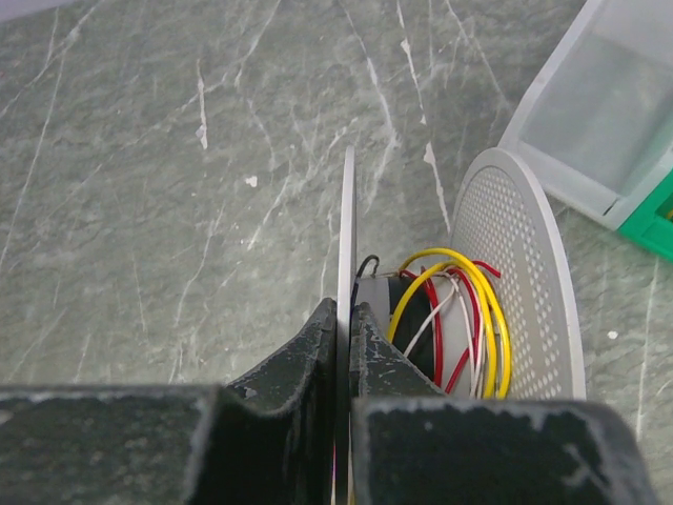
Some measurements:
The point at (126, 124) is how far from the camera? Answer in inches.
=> 20.0
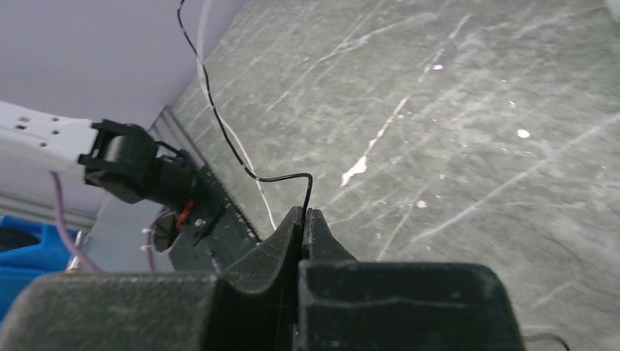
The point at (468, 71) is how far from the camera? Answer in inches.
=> 12.0
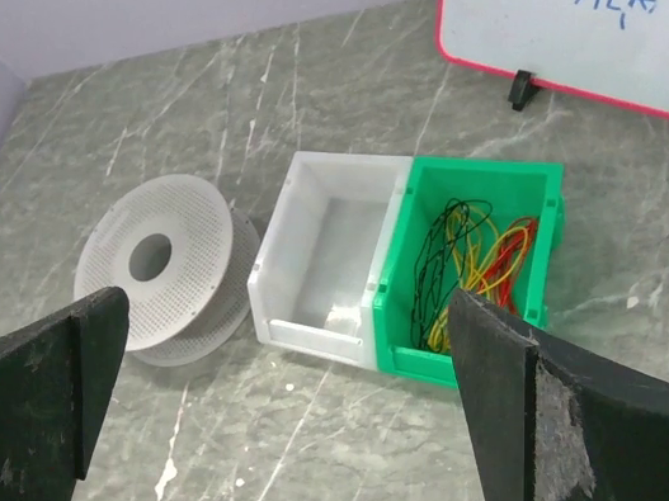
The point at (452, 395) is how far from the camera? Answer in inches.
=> 18.4
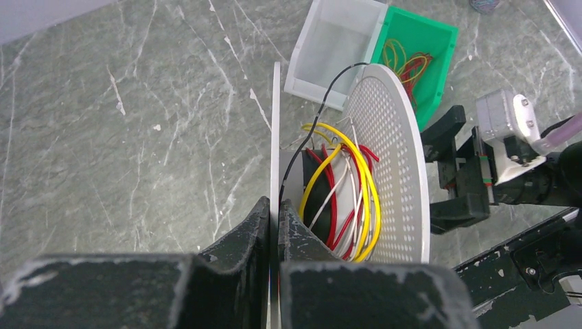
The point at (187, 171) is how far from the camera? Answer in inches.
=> 20.1
